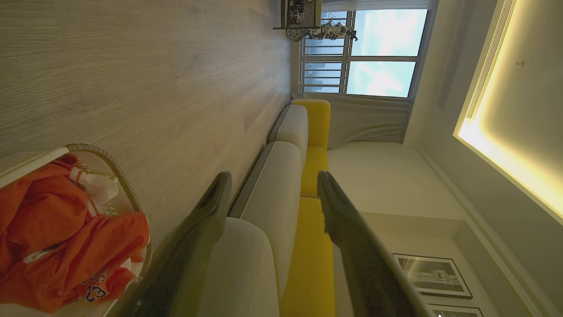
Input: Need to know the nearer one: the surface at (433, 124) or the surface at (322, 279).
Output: I'd say the surface at (322, 279).
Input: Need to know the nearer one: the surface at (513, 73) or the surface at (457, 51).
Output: I'd say the surface at (513, 73).
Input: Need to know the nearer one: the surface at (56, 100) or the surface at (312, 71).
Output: I'd say the surface at (56, 100).
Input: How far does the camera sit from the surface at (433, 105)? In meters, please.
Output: Maybe 3.61 m.
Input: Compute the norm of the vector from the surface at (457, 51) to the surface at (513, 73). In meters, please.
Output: It comes to 0.99 m.
